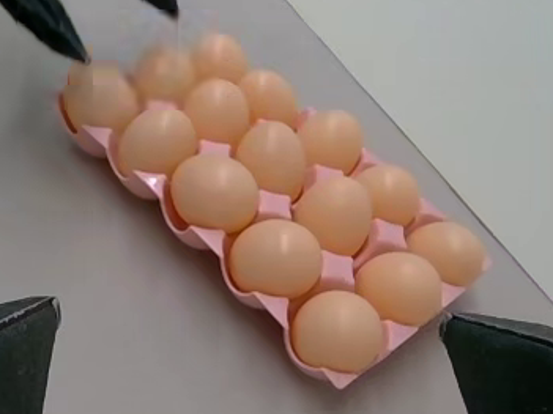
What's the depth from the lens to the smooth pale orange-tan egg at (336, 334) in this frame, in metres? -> 0.265 m
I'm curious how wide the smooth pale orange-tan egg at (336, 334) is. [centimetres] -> 4.0 cm
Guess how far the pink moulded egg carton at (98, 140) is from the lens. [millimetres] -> 334 mm
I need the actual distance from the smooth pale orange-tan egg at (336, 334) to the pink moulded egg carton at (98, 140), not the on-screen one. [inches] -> 6.5 in
